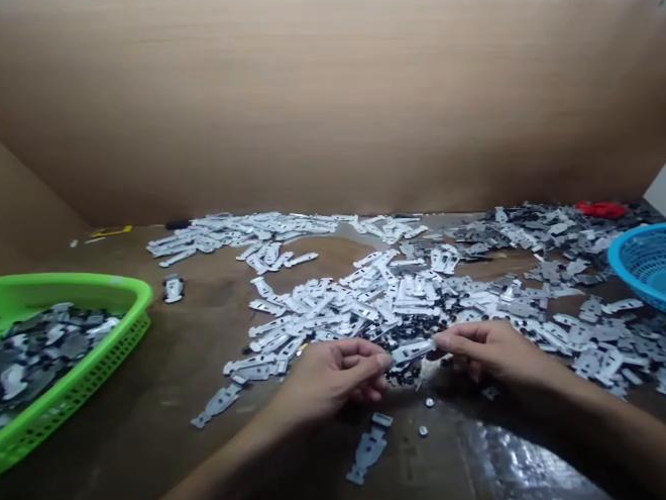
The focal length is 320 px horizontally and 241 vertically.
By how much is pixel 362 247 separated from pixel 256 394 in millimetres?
320

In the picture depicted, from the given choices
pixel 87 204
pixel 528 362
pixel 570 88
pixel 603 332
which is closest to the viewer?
pixel 528 362

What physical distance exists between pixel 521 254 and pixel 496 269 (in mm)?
72

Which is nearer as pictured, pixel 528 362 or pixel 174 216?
pixel 528 362

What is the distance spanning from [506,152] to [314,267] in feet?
1.540

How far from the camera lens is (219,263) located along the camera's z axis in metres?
0.633

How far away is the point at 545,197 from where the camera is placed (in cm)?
59.4

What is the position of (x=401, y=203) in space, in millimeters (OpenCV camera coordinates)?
(147, -133, 659)

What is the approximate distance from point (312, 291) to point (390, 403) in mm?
225

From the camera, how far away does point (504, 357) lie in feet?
0.934

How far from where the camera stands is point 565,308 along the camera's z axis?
1.357ft

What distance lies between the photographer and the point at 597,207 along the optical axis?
0.543 m

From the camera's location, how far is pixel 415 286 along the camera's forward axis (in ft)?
1.610

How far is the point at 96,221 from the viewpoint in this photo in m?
0.780

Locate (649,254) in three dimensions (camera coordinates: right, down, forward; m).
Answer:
(0.518, 0.015, 0.427)

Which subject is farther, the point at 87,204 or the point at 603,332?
the point at 87,204

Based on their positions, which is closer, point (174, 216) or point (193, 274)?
point (193, 274)

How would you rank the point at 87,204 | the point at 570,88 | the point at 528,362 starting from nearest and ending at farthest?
the point at 528,362 < the point at 570,88 < the point at 87,204

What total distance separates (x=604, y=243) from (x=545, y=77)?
15.65 inches

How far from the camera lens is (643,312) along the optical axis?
1.240 ft

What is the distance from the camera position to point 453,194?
24.64 inches

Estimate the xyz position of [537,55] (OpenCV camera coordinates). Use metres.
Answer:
(0.322, -0.414, 0.409)

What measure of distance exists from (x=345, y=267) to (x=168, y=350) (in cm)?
27.1
